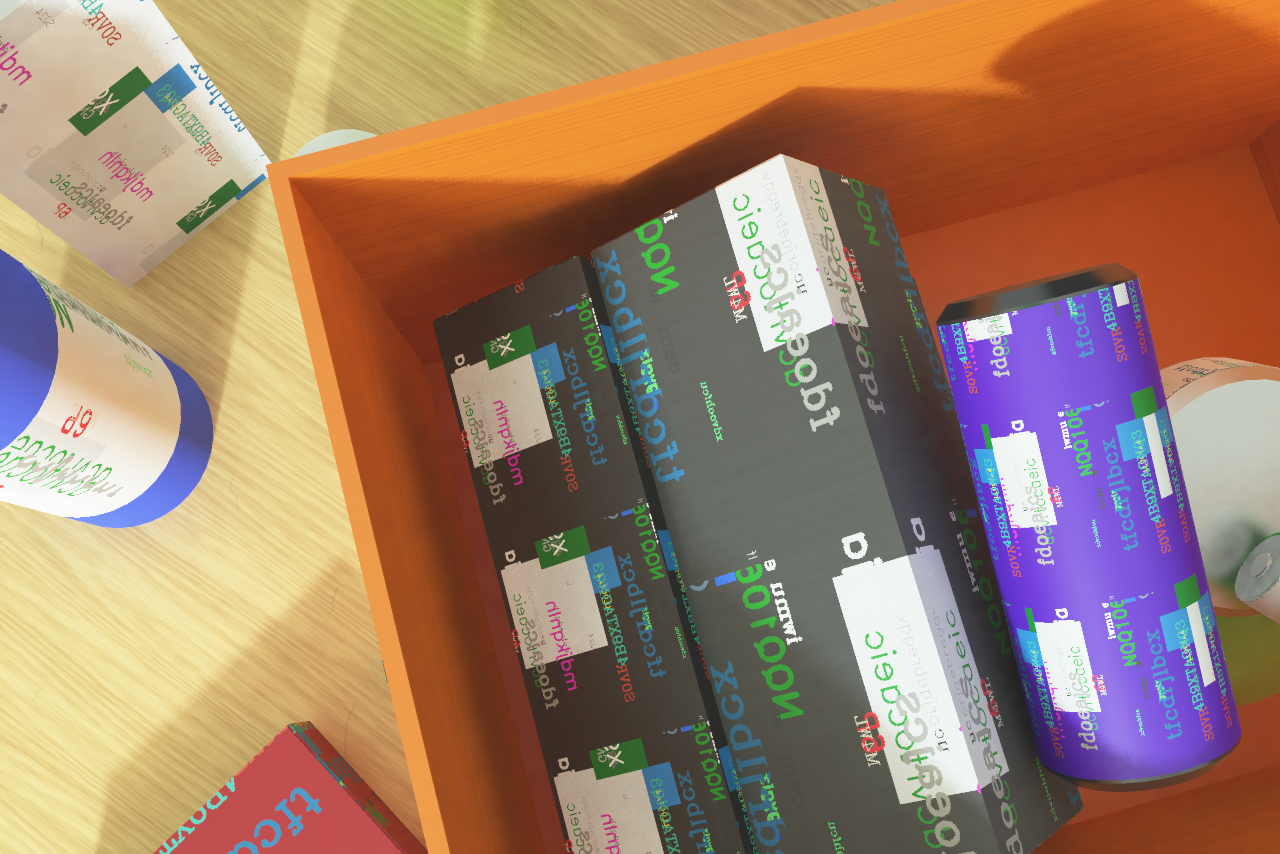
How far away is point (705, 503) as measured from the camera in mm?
383

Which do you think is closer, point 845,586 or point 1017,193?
point 845,586

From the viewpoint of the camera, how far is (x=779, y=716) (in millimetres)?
369

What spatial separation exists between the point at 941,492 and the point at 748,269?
8.5 centimetres

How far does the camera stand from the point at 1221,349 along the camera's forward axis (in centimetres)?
56.0

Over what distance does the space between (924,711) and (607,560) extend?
101 mm

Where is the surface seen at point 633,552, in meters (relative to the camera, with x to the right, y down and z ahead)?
(-0.002, 0.037, 0.386)

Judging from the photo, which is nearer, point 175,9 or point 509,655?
point 509,655

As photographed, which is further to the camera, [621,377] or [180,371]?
[180,371]

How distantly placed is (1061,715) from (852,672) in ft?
0.181

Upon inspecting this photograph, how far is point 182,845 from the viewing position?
49.7 cm

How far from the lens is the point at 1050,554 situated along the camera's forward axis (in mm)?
340

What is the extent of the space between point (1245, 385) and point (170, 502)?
16.05 inches

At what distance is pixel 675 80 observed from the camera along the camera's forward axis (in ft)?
1.161

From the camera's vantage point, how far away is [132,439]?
1.566 ft

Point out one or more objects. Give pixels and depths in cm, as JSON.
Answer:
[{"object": "can", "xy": [1091, 529], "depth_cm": 33.4}]

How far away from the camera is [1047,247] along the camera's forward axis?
569 mm

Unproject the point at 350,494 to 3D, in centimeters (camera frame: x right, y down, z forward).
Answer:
(-7.3, 1.7, 33.2)
